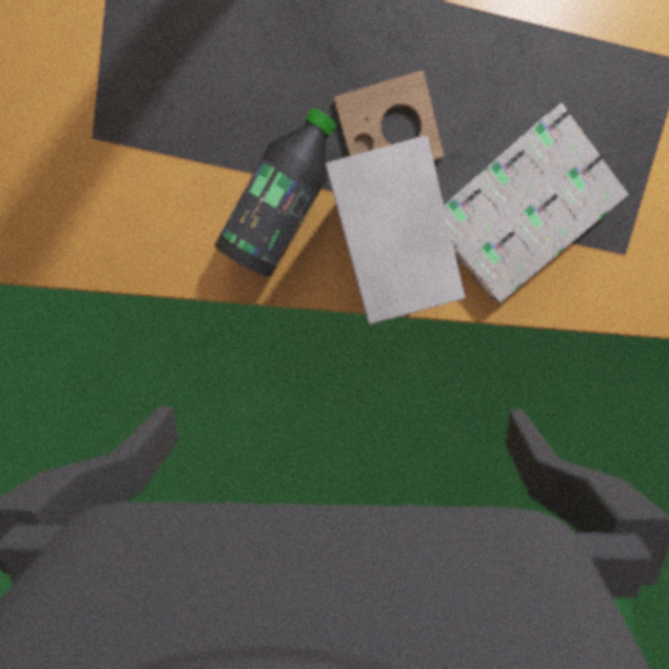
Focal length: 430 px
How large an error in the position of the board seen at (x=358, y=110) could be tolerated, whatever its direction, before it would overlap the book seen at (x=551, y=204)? Approx. 4.0 cm.
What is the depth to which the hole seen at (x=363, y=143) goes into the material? Approx. 1.0 cm.
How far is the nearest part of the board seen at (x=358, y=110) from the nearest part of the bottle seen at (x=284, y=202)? Approx. 1.5 cm.
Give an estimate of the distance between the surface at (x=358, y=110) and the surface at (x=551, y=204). Approx. 23.0 cm.
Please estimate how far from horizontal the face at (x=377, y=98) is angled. Approx. 0 degrees.
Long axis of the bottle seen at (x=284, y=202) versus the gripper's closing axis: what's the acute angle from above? Approx. 59 degrees.
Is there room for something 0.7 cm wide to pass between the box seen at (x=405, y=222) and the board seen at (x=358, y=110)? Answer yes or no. Yes.
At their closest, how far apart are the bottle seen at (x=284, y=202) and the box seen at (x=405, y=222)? Approx. 1.6 cm.
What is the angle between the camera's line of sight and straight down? Approx. 10 degrees.
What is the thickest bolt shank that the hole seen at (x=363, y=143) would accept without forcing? Approx. 2.2 cm.
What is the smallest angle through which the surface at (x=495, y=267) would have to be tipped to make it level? Approx. 0 degrees.
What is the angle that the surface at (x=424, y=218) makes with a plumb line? Approx. 90 degrees.
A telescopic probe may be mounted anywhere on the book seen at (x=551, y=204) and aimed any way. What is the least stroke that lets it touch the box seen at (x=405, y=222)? Approx. 1.7 cm.
